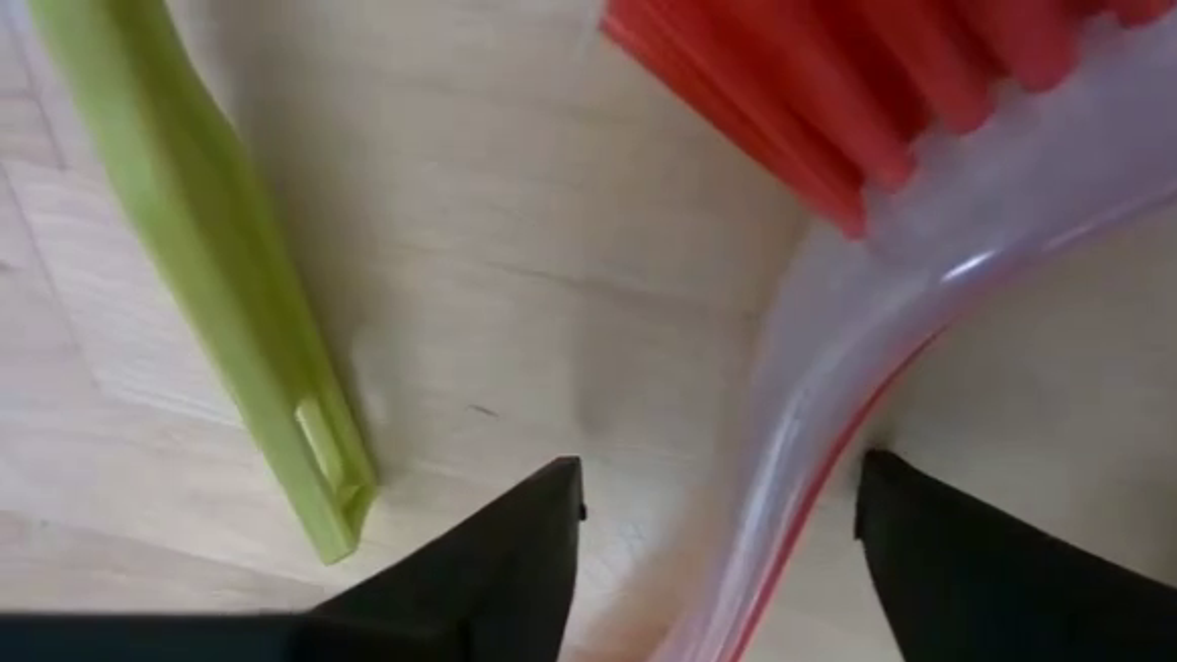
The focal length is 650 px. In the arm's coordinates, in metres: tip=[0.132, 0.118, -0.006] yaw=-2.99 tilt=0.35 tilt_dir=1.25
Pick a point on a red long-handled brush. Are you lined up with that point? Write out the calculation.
Red long-handled brush: at (872, 385)
Spot straight below the gripper: (717, 452)
Gap right in the picture ~ 0.020 m
Gap up in the picture ~ 0.026 m
Picture right, in the arm's axes = (cos(yaw), sin(yaw)) = (cos(-2.99), sin(-2.99)) = (-0.989, -0.151)
Picture up, in the arm's axes = (-sin(yaw), cos(yaw)) = (0.151, -0.989)
Move = gap right * picture right + gap up * picture up = 0.020 * (-0.989, -0.151) + 0.026 * (0.151, -0.989) = (-0.016, -0.029) m
New position = tip + move = (0.132, 0.118) + (-0.016, -0.029) = (0.116, 0.089) m
Distance to move = sqrt((-0.016)**2 + (-0.029)**2) = 0.033 m
Lined up (within 0.02 m)? 0.033 >= 0.02, so no
